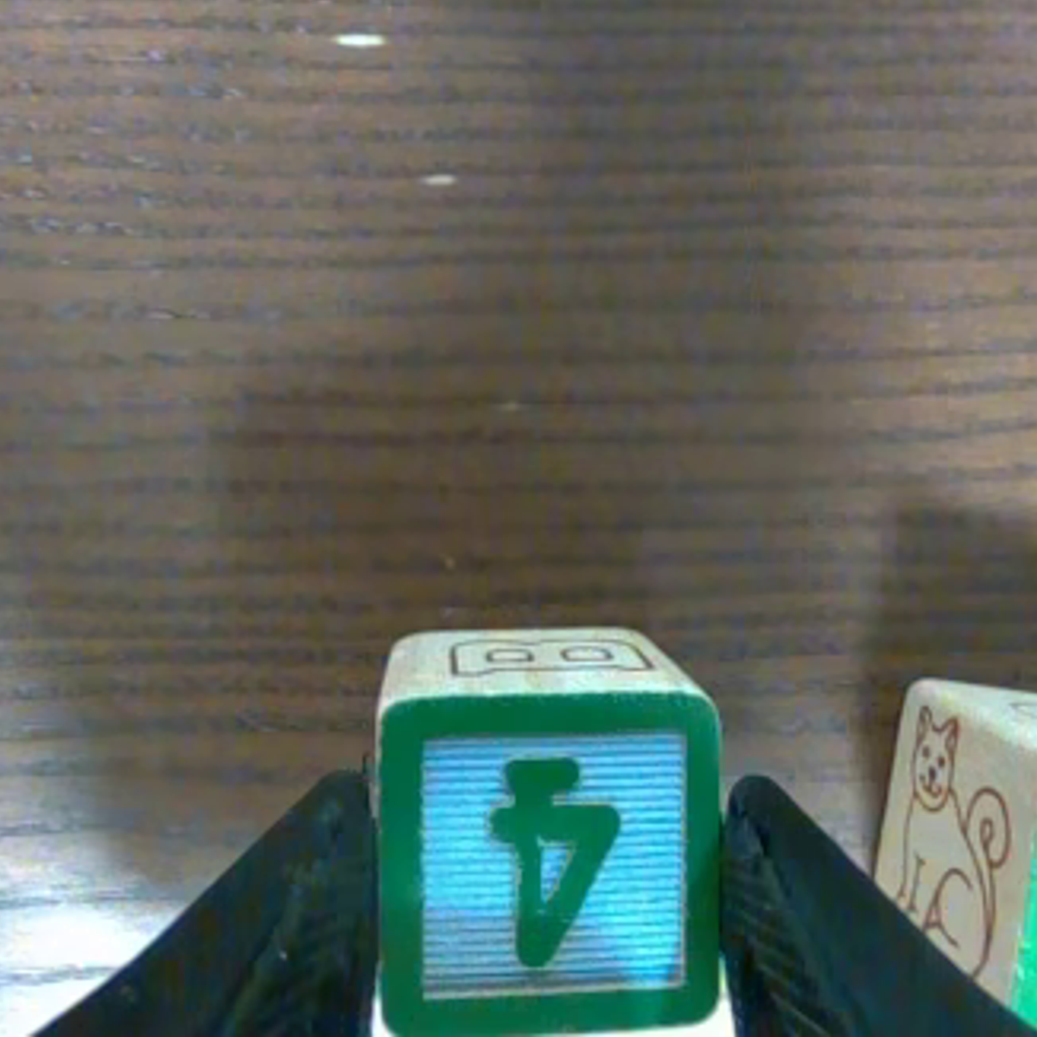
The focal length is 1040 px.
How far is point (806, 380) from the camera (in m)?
0.121
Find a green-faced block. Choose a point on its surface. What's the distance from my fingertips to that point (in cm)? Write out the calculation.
Where the fingertips would meet: pixel (537, 831), depth ≈ 9.5 cm
Green-faced block: pixel (545, 723), depth ≈ 8.7 cm
Ahead = object depth - fingertip depth = 8.7 - 9.5 = -0.8 cm
Right of the fingertips ≈ 0.1 cm
Down from the fingertips ≈ -1.2 cm
Total distance = sqrt(ahead^2 + right^2 + down^2) = sqrt((-0.8)^2 + 0.1^2 + (-1.2)^2) = 1.4 cm
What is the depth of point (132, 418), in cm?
11.3
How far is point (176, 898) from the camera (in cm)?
11.5
